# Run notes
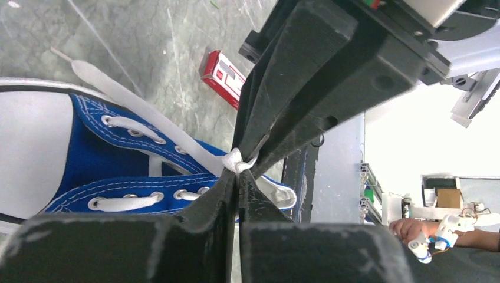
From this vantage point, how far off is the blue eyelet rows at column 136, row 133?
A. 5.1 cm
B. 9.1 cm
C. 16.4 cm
C
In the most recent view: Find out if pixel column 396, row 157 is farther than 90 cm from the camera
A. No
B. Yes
B
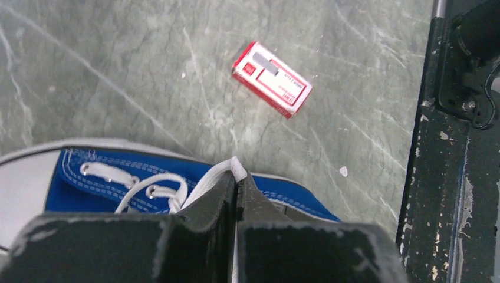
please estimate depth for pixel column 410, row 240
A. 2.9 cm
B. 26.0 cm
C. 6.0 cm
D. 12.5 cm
B
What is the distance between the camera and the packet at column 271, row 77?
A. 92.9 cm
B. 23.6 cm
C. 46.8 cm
B
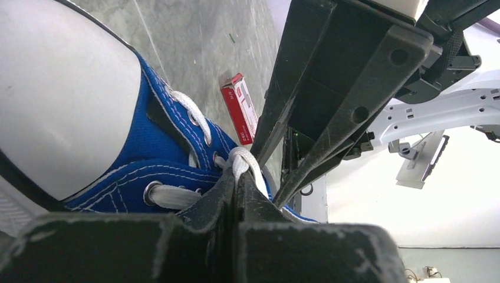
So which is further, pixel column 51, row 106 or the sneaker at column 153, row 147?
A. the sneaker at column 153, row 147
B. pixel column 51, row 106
A
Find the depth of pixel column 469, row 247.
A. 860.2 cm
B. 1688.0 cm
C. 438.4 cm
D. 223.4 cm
D
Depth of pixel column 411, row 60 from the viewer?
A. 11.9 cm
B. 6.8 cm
A
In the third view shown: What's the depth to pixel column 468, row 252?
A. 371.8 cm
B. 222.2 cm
B
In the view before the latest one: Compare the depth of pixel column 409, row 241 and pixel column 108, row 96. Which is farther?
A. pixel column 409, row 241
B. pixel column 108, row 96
A
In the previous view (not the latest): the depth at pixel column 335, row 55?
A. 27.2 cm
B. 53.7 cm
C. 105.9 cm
A
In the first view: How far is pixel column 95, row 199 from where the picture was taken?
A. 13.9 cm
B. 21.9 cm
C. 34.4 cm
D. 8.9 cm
A
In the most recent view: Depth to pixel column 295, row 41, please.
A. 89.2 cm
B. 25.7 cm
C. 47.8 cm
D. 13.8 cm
D
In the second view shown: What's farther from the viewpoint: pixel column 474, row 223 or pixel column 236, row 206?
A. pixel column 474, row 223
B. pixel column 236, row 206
A
